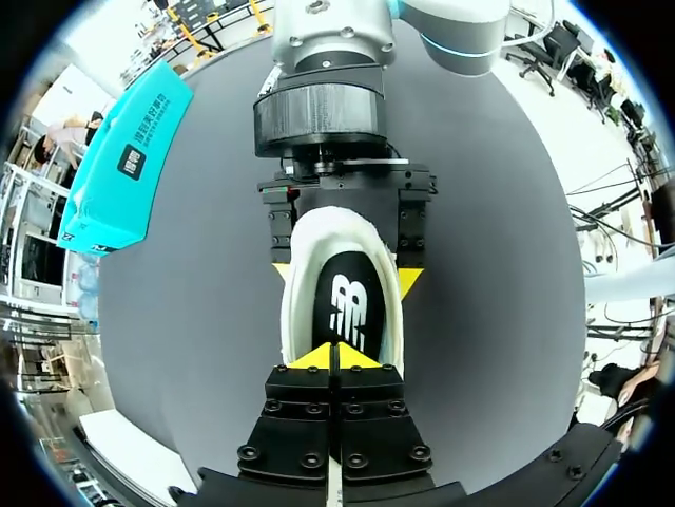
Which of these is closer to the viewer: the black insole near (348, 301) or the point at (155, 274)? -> the black insole near (348, 301)
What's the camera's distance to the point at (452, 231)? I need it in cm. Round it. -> about 21cm
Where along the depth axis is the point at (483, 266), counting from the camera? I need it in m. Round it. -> about 0.20m
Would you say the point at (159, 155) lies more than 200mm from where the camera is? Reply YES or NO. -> YES
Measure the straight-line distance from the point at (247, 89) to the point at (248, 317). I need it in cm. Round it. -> about 41cm
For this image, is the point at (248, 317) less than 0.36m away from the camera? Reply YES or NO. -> YES
